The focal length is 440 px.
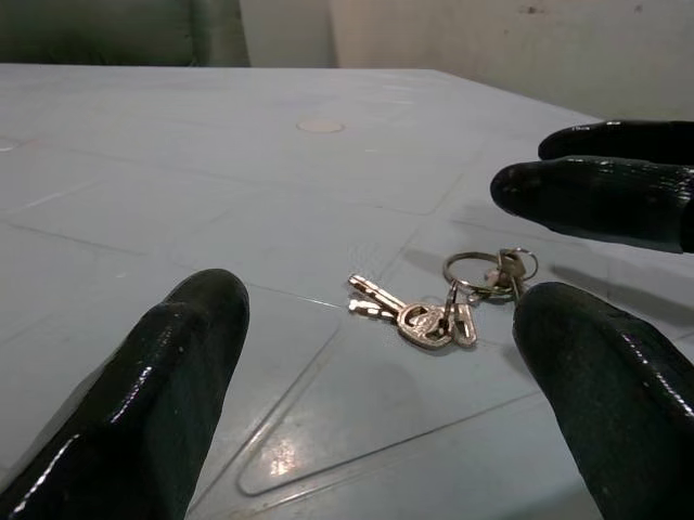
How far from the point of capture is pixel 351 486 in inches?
5.18

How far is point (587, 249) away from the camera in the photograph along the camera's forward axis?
26.3 cm

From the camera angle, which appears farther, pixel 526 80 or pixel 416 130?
pixel 526 80

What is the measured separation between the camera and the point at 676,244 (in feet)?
0.506

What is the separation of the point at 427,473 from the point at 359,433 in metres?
0.025

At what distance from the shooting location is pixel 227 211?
0.929 feet

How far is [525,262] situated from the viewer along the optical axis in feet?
0.809

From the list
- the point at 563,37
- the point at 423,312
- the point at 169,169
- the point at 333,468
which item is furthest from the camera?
the point at 563,37

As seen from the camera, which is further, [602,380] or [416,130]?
[416,130]

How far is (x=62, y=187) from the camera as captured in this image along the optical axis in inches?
11.76

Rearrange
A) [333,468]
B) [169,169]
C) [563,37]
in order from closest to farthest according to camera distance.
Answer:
1. [333,468]
2. [169,169]
3. [563,37]

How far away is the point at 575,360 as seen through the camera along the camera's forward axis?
3.18 inches

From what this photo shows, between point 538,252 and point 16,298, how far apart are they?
265 mm

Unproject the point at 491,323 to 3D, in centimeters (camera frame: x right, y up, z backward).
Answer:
(6.2, -2.9, -19.9)

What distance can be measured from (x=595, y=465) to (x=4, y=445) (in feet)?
0.530

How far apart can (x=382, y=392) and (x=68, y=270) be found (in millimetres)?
166

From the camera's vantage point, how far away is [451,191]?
0.333 metres

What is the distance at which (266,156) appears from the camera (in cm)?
37.9

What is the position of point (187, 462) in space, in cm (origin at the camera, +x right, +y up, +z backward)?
(-2.7, -3.3, -7.1)

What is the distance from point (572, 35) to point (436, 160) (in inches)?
25.47

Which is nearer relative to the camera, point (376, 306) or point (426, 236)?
point (376, 306)

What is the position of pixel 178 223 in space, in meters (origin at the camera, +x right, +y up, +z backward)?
(-0.106, 0.021, -0.266)

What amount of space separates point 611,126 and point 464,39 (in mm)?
922
